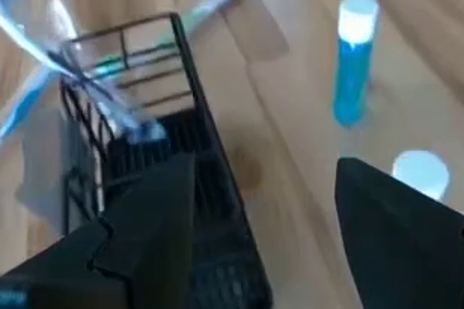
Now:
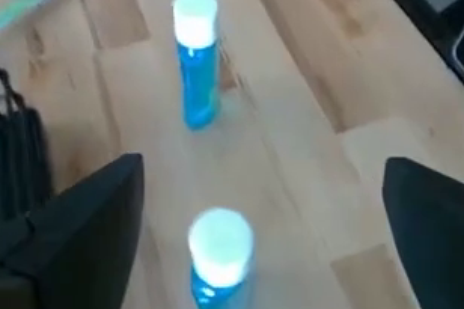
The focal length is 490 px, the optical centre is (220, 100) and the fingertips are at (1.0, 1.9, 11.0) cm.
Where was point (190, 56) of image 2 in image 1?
[351, 50]
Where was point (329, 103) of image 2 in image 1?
out of view
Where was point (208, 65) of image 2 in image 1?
[365, 60]
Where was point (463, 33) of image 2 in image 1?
out of view
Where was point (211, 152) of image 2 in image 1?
[364, 144]
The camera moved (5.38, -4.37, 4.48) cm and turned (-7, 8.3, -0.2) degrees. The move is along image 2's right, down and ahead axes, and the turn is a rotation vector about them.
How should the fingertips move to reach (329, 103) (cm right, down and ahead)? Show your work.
Match in image 1: out of view, so can't triangulate
Depth ≈ 31.9 cm
Right of the camera = (x - centre x) × depth / focal length = (329 - 220) × 31.9 / 490 = 7.1 cm
Down from the camera = (y - centre y) × depth / focal length = (103 - 100) × 31.9 / 490 = 0.2 cm
From the fingertips = (right, down, depth) - fingertips = (7.1, 0.2, 31.9) - (1.0, 1.9, 11.0) = (6.1, -1.7, 20.9) cm
Is that point where the fingertips would close? no
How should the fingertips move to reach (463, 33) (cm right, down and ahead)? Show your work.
Match in image 1: out of view, so can't triangulate
Depth ≈ 30.1 cm
Right of the camera ≈ 15.1 cm
Down from the camera ≈ -4.1 cm
From the fingertips = (right, down, depth) - fingertips = (15.1, -4.1, 30.1) - (1.0, 1.9, 11.0) = (14.1, -6.0, 19.1) cm
Is that point where the fingertips would close? no
